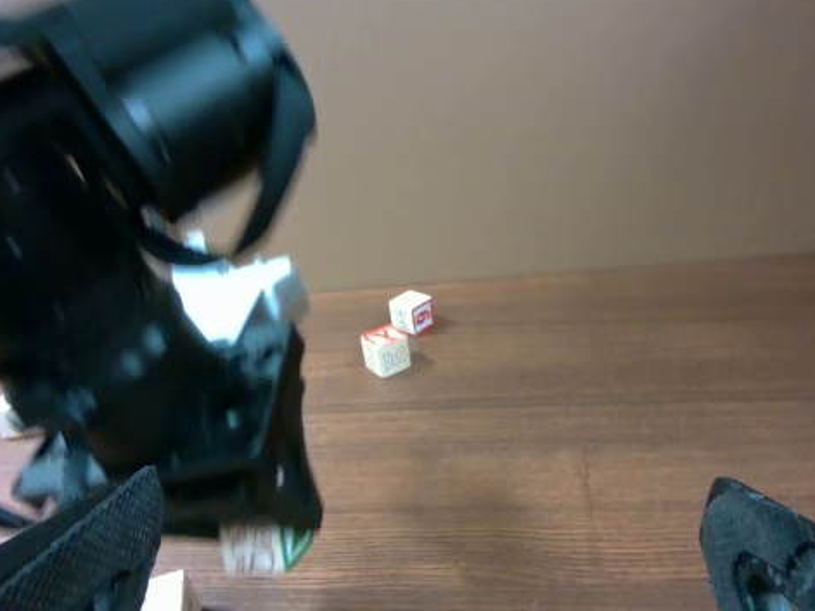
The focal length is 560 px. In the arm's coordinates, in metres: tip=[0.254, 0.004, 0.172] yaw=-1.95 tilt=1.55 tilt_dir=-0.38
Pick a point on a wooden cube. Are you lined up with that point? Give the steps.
Wooden cube: at (412, 305)
Going straight down, the gripper lands: below the picture
Offset right in the picture ≈ -0.036 m
Offset up in the picture ≈ 0.397 m
Picture right, in the arm's axes = (cos(yaw), sin(yaw)) = (cos(-1.95), sin(-1.95)) = (-0.370, -0.929)
Picture up, in the arm's axes = (-sin(yaw), cos(yaw)) = (0.929, -0.370)
Move = offset right × picture right + offset up × picture up = -0.036 × (-0.370, -0.929) + 0.397 × (0.929, -0.370) = (0.382, -0.113) m
New position = tip + move = (0.254, 0.004) + (0.382, -0.113) = (0.636, -0.109) m
Length of the move = √(0.382² + (-0.113)²) = 0.398 m
Lined up (within 0.02 m)? 0.398 ≥ 0.02, so no
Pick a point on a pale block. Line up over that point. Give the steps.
Pale block: at (386, 348)
Going straight down, the gripper lands: below the picture
Offset right in the picture ≈ -0.055 m
Offset up in the picture ≈ 0.331 m
Picture right, in the arm's axes = (cos(yaw), sin(yaw)) = (cos(-1.95), sin(-1.95)) = (-0.370, -0.929)
Picture up, in the arm's axes = (-sin(yaw), cos(yaw)) = (0.929, -0.370)
Move = offset right × picture right + offset up × picture up = -0.055 × (-0.370, -0.929) + 0.331 × (0.929, -0.370) = (0.328, -0.071) m
New position = tip + move = (0.254, 0.004) + (0.328, -0.071) = (0.582, -0.067) m
Length of the move = √(0.328² + (-0.071)²) = 0.336 m
Already lined up (within 0.02 m)? 0.336 ≥ 0.02, so no
